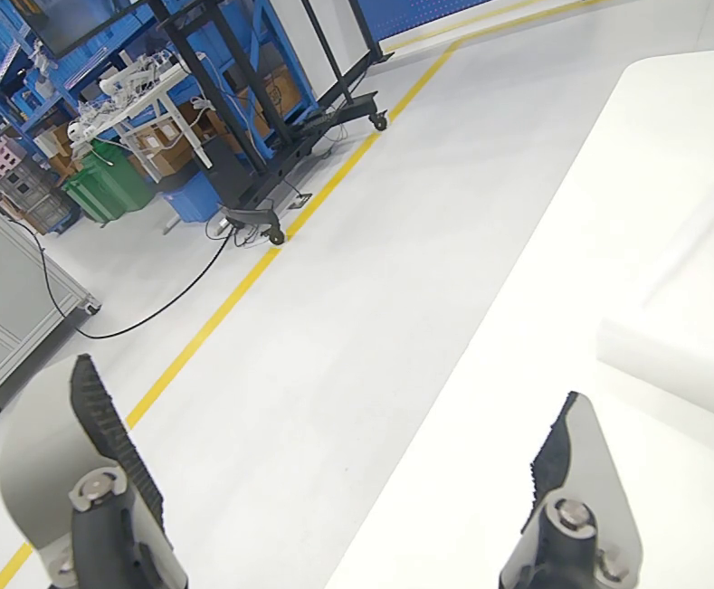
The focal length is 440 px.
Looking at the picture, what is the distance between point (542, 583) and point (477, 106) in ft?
8.114

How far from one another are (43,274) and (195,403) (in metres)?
1.611

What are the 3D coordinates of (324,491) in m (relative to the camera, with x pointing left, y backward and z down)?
(0.082, -1.030, 0.496)

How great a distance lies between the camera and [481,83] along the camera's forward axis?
2452 mm

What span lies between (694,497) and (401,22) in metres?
3.878

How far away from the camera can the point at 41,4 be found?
1.434m

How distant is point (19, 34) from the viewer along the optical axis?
308.6 cm

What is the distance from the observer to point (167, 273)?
256.9 cm

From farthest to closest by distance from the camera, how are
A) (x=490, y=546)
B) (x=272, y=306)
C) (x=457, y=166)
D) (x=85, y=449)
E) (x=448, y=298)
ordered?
(x=457, y=166) > (x=272, y=306) > (x=448, y=298) > (x=490, y=546) > (x=85, y=449)

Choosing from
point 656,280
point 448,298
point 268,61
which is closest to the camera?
point 656,280

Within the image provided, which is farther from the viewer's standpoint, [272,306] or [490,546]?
[272,306]

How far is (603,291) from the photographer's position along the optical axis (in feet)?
1.202

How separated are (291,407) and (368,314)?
40.8cm

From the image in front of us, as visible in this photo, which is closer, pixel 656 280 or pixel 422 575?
pixel 422 575

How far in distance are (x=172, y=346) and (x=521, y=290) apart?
72.06 inches

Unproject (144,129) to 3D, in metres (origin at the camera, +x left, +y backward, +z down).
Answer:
(1.357, -2.874, -1.048)

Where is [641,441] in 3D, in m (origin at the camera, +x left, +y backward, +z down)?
(-0.183, -0.267, 0.092)

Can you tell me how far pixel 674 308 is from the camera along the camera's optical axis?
0.289 metres

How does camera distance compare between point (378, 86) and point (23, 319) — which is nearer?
point (23, 319)

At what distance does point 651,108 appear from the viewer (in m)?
0.529

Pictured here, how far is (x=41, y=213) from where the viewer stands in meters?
4.926

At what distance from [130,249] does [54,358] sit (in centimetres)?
111.4

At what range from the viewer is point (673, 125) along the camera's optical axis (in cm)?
48.9
